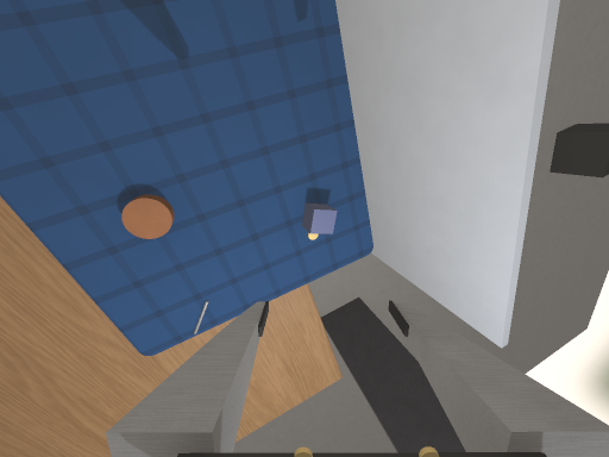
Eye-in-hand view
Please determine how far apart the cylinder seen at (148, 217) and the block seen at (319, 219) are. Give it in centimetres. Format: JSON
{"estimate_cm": 22.4}
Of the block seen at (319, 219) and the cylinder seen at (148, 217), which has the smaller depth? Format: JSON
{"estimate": "cylinder"}
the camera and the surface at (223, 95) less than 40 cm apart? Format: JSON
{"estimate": true}
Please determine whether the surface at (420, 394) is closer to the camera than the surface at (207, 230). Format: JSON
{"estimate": false}
